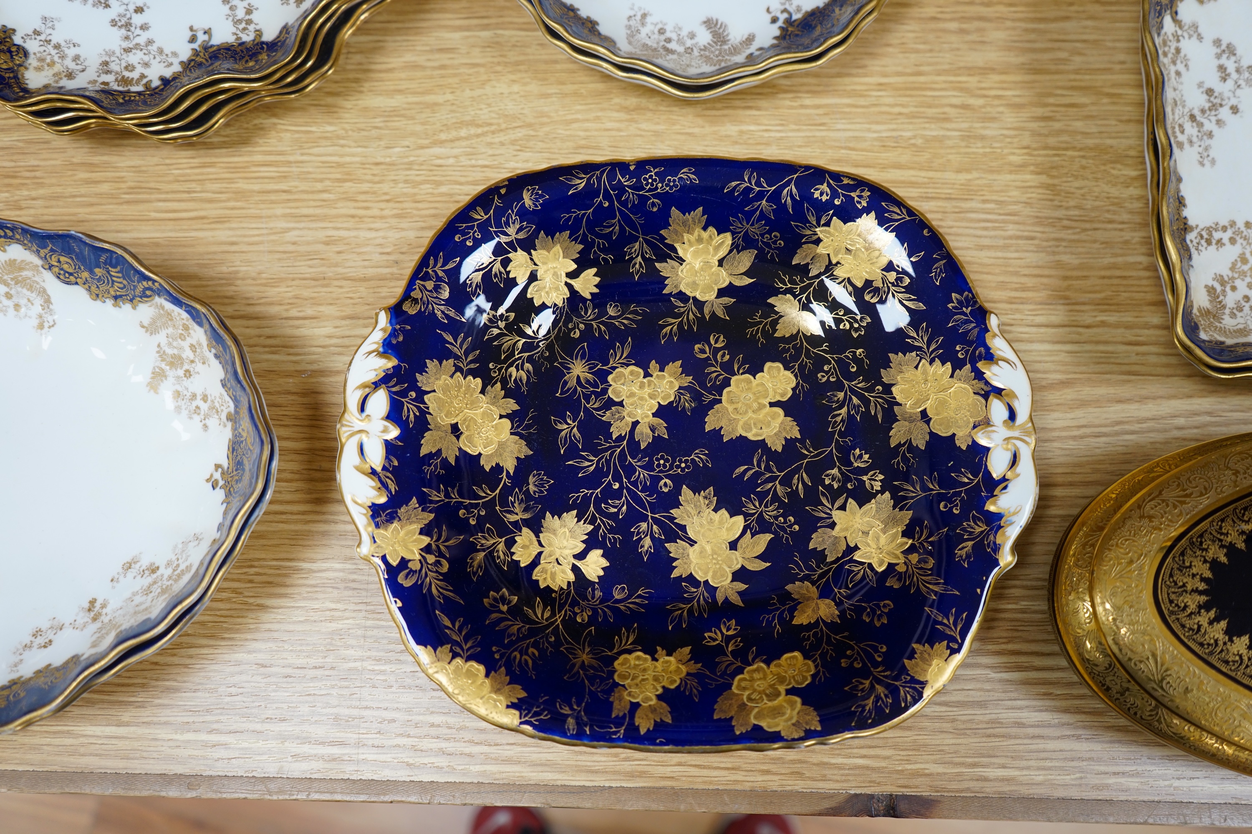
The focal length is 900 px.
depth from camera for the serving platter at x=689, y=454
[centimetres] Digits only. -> 35.9
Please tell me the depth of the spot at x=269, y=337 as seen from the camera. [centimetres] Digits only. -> 35.8
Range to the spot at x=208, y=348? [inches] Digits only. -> 13.0
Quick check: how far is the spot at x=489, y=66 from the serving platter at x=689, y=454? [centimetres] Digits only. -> 18.3
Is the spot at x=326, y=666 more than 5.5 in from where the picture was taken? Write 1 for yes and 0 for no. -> 1
